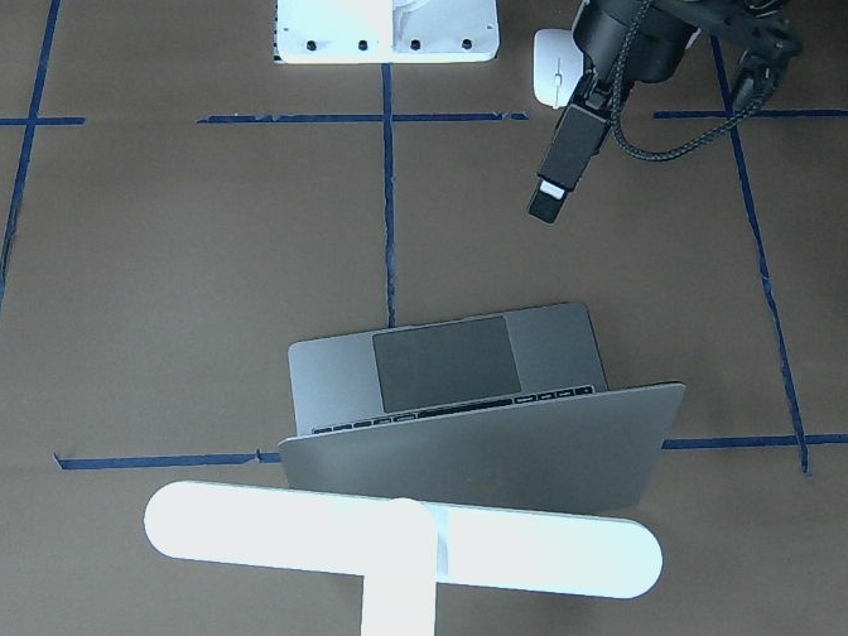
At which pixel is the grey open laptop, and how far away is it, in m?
(518, 415), 0.642 m
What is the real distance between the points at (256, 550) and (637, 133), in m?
0.726
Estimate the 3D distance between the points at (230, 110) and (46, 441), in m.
0.418
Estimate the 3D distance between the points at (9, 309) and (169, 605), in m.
0.348
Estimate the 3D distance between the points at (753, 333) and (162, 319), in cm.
60.9
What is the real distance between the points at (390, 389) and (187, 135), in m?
0.386
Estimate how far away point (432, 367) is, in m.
0.862
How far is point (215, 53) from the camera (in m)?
1.022
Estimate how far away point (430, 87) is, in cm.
101.6
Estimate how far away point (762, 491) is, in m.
0.839
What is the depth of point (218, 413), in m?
0.842
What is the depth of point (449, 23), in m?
1.043
